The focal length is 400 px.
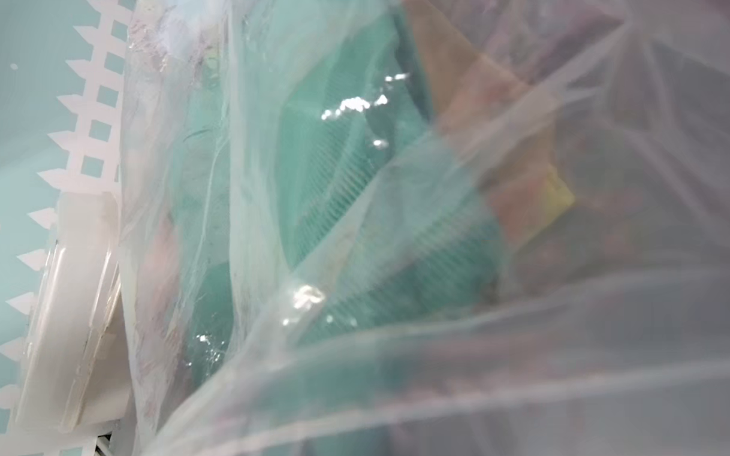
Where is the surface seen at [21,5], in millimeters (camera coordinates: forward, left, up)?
(586, 536, 323)

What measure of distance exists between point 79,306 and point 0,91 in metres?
0.36

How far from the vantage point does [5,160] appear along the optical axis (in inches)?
22.19

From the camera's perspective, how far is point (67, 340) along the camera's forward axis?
1.496ft

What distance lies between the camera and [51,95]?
24.01 inches

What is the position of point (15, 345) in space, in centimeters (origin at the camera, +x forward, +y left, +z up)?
(56.3, 50.4, -15.7)

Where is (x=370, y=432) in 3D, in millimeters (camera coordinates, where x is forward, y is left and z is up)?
(152, -2, -70)

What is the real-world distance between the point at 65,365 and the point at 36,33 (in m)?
0.49

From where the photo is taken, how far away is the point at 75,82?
635 mm

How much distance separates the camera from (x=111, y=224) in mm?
467

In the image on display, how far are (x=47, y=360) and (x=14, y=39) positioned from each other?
18.14 inches

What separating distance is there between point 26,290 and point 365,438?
0.66 m

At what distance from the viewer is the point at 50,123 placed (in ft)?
1.99

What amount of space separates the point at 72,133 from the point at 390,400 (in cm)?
70.8

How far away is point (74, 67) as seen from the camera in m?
0.64

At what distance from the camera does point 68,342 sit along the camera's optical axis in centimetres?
45.8

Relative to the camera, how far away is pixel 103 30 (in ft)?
2.21
